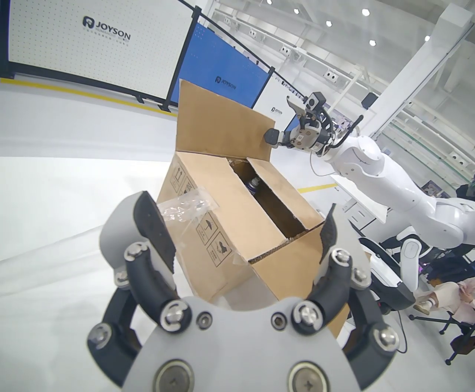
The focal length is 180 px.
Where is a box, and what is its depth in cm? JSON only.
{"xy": [264, 237], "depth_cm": 26.8}
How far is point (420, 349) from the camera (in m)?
1.501
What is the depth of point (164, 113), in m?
2.250
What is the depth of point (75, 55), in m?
1.466
